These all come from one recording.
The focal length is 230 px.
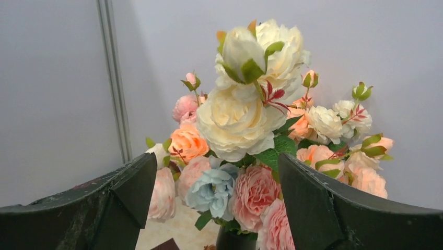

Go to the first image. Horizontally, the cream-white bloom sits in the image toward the right.
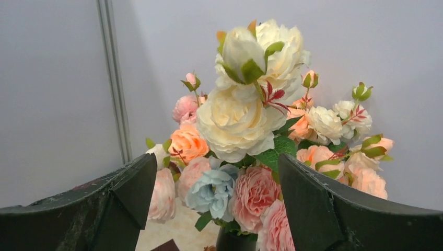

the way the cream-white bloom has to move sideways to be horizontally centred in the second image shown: left.
